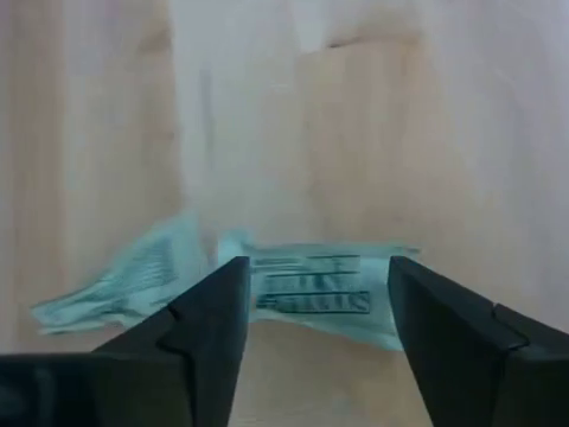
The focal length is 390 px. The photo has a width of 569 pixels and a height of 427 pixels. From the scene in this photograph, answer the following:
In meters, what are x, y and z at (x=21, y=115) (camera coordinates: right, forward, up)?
(-0.099, 0.147, 0.037)

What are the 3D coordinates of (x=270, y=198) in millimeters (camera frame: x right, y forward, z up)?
(-4, 125, 5)

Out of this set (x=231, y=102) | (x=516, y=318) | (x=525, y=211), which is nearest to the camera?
(x=516, y=318)

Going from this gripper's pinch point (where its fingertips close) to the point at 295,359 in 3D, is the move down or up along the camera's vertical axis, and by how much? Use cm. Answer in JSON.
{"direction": "down", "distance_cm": 2.5}

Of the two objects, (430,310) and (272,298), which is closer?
(430,310)

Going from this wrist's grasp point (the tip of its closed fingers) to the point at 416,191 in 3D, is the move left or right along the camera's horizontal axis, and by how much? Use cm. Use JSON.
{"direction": "right", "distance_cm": 2.9}

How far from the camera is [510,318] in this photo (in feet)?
0.229

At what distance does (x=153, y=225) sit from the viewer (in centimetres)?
12.9

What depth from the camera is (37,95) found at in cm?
14.7

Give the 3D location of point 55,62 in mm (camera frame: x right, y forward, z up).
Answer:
(-89, 149, 59)

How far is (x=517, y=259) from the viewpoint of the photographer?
111mm

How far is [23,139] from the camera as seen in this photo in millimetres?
144

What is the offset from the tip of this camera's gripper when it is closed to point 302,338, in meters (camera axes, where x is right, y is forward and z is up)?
(-0.007, 0.006, -0.019)

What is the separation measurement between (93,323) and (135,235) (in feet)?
0.100

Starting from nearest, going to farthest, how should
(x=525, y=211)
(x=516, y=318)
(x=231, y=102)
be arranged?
(x=516, y=318) < (x=525, y=211) < (x=231, y=102)

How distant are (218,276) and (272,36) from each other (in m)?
0.093

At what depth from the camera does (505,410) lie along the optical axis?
6.0 centimetres

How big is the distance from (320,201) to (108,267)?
0.072 metres

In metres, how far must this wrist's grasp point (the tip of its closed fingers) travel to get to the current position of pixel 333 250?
0.011

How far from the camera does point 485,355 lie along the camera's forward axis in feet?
0.212

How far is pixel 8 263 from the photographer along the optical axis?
134 millimetres

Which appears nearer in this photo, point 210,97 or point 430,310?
point 430,310

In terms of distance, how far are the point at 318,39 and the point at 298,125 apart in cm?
3.3

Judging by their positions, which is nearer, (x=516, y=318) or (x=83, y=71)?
(x=516, y=318)

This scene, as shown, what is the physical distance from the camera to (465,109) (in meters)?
0.122

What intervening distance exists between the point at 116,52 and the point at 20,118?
44 mm

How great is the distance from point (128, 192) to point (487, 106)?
0.402ft
